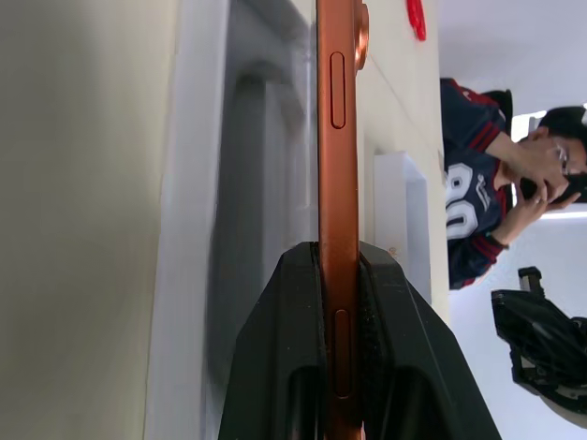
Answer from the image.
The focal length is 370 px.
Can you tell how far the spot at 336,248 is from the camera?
78 mm
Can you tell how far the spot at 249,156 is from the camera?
149 mm
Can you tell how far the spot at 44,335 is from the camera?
81 mm
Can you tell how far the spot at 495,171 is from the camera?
940 mm
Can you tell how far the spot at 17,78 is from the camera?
79 mm
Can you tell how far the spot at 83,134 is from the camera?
91 mm
